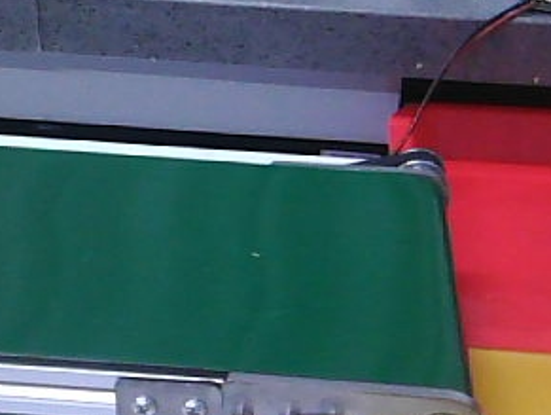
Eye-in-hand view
1. Camera-to-point at 336,67 range? A rough figure will do. Don't use digits.
twenty-two inches
2. What's the camera depth reading for the point at 48,196? A rough figure will do. Don't use digits.
fifteen inches
3. Distance of the point at 14,42 relative to the point at 177,42? A rough figure will do. Don't use digits.
four inches
